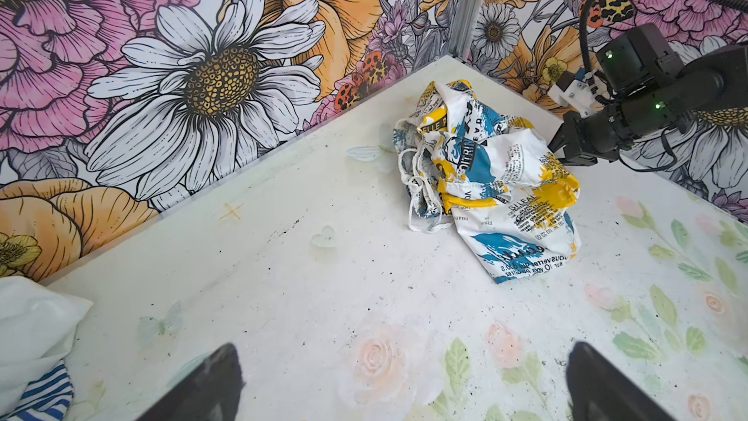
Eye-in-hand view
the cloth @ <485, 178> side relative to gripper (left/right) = right
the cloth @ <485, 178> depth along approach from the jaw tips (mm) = 335
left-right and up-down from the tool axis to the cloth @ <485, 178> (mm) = 110 right, then 116 down
